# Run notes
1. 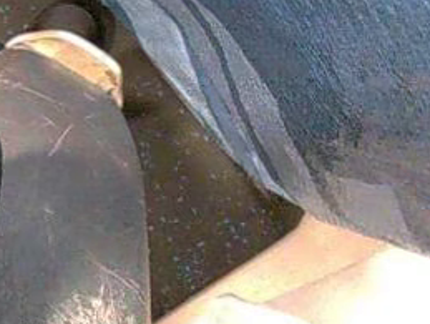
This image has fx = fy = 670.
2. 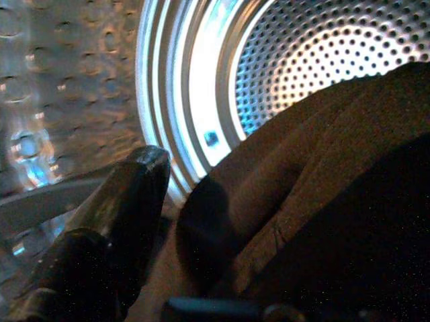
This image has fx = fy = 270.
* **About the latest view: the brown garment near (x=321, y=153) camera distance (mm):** 74
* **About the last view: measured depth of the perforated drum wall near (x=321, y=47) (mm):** 405
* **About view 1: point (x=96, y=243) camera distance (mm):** 139
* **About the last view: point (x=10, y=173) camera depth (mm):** 303
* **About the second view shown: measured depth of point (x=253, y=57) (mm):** 442
